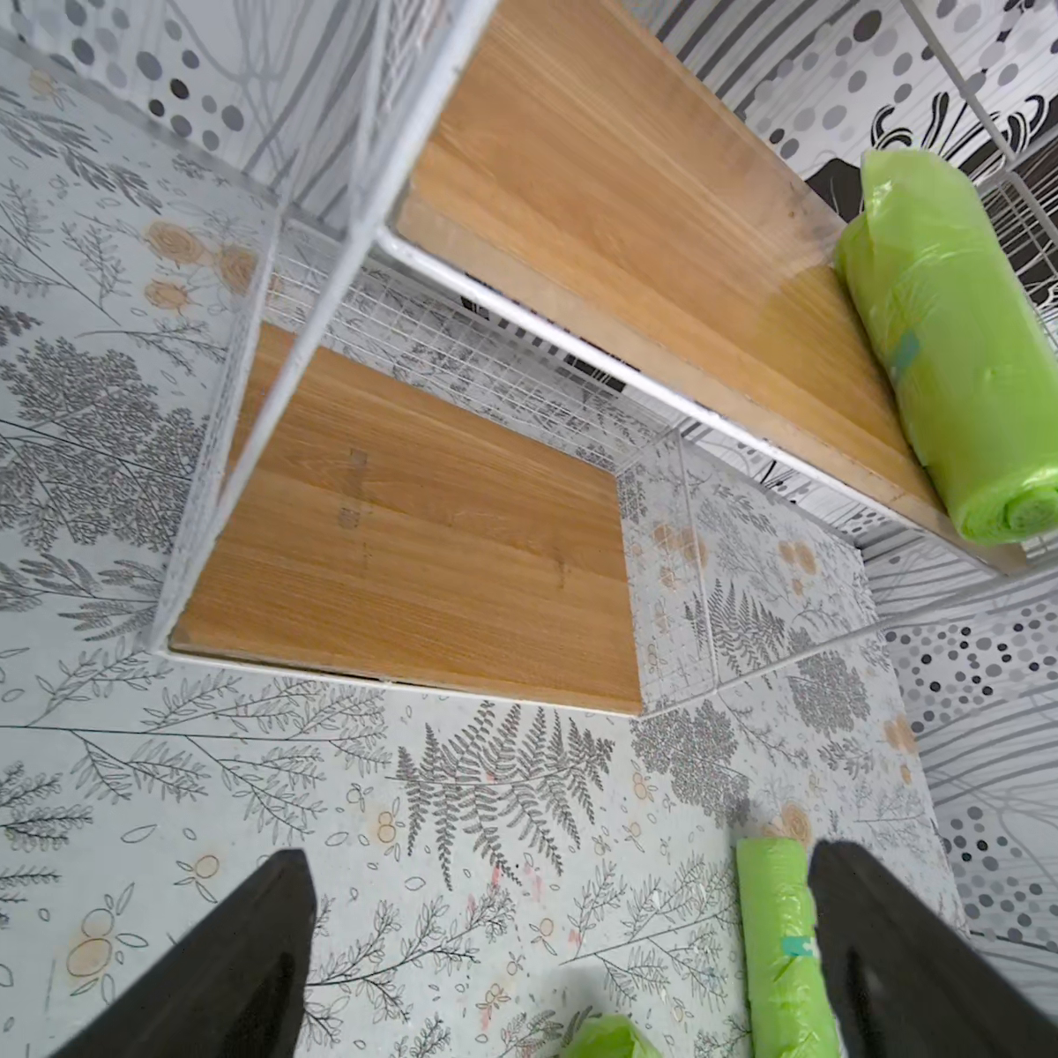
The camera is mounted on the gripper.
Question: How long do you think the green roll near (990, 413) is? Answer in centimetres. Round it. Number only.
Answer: 16

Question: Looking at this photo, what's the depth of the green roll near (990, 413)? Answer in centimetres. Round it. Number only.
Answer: 20

